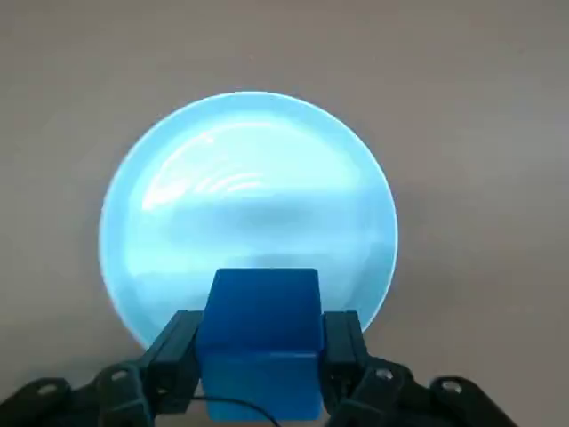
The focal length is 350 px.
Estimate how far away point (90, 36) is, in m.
0.212
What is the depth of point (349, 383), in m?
0.108
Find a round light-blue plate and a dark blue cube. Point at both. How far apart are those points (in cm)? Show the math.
Round light-blue plate: at (249, 192), depth ≈ 22.8 cm
Dark blue cube: at (267, 342), depth ≈ 11.6 cm
Gap in the image plane ≈ 6.2 cm
Depth gap = 22.8 - 11.6 = 11.2 cm
Total distance = √(gap in the image plane² + depth gap²) = √(6.2² + 11.2²) = 12.8 cm
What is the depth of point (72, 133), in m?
0.213
